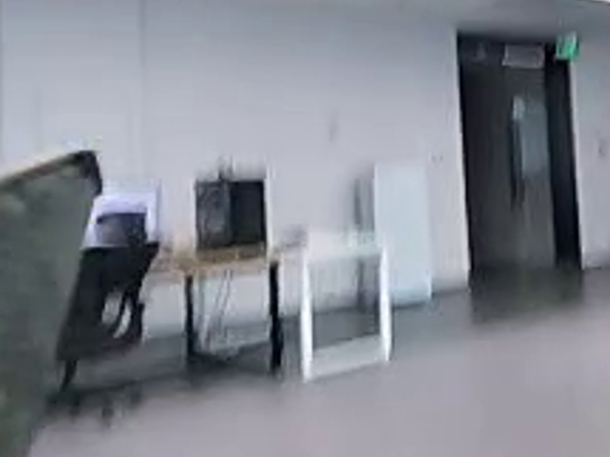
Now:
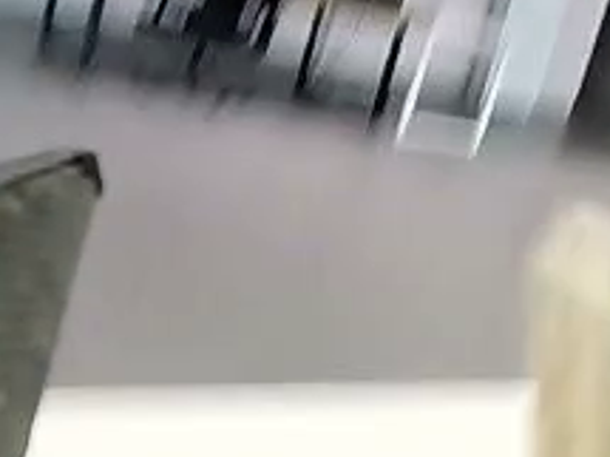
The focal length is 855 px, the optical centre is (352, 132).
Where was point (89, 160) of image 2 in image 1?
on the gripper
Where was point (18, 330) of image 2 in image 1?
on the gripper
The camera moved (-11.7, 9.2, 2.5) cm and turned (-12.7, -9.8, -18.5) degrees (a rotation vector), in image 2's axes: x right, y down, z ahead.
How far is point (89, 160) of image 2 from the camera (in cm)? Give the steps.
In image 1: it moves with the camera, so can't triangulate
Depth by eye ≈ 9.8 cm
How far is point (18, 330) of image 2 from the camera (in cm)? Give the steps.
In image 1: it moves with the camera, so can't triangulate
Depth by eye ≈ 8.2 cm
